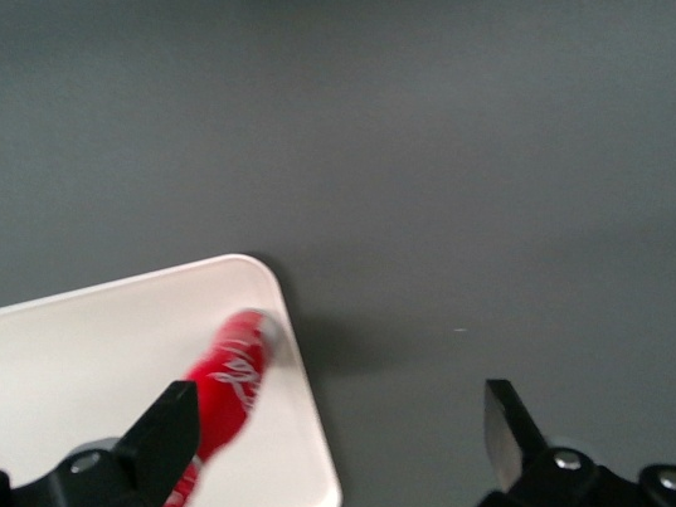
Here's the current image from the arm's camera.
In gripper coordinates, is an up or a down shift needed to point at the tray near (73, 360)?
For pointing at the tray near (73, 360), the required vertical shift in the gripper's own frame is down.
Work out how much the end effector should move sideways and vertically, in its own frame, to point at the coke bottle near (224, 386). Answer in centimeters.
In the gripper's frame, pointing the fingers straight at the coke bottle near (224, 386) calls for a shift of 7.6 cm left and 6.3 cm down.
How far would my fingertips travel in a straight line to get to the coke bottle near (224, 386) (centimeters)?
The coke bottle near (224, 386) sits 16.2 cm from the gripper's fingertips.
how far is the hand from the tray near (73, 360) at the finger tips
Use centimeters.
Distance from the fingertips to the tray near (73, 360): 35.8 cm.
